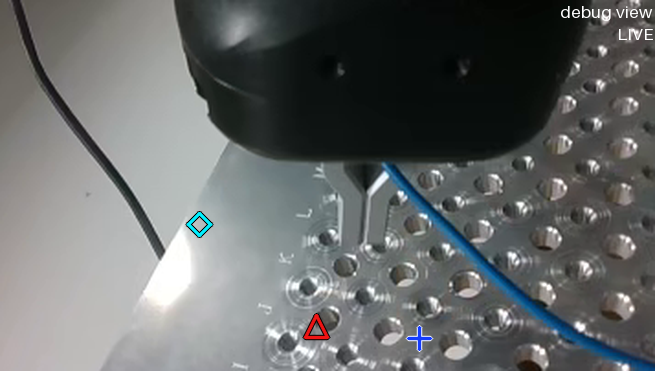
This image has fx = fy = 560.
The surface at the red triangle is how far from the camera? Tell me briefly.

Depth: 17.5cm.

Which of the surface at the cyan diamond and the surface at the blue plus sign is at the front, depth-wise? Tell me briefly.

It's the surface at the blue plus sign.

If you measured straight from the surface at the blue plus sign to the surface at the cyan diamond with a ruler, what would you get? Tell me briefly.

That's roughly 9.7cm.

